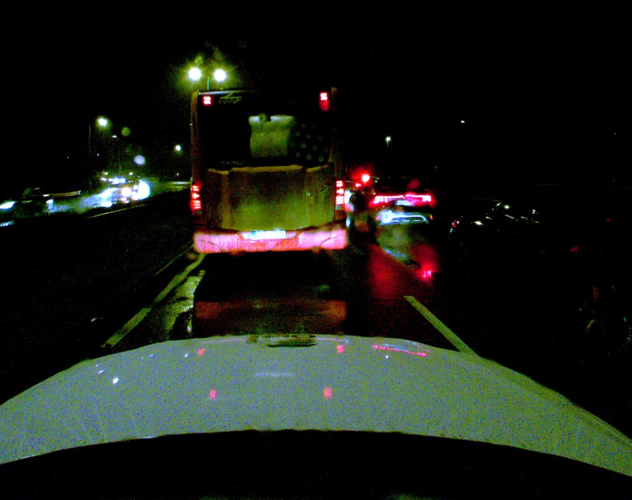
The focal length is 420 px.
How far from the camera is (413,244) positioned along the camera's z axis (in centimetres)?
975

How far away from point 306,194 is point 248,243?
1200mm

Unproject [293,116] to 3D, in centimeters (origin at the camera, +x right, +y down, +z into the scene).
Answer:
(-35, -206, 640)

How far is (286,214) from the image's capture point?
21.7 feet

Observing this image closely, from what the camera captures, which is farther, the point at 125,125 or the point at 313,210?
the point at 125,125

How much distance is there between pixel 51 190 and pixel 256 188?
32482mm

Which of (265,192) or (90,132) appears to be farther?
(90,132)

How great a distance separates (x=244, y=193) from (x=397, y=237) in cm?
456

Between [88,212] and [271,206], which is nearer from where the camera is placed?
[271,206]

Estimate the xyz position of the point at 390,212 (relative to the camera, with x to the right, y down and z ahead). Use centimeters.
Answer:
(195, -96, 1118)

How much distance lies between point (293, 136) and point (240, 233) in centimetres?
176

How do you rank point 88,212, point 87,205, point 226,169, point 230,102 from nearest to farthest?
point 230,102 < point 226,169 < point 88,212 < point 87,205

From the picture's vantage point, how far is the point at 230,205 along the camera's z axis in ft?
21.4

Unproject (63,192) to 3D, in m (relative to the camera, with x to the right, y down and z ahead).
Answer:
(-23.40, -5.01, 36.47)

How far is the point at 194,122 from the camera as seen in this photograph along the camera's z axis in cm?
629

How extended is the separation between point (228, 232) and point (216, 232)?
0.62ft

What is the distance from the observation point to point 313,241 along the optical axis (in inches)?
266

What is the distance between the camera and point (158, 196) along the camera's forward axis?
52.0 ft

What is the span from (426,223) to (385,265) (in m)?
4.52

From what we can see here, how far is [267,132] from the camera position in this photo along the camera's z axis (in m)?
6.38

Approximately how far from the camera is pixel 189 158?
20.7ft

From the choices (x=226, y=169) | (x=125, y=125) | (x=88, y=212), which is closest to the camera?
(x=226, y=169)

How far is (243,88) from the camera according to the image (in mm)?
6291
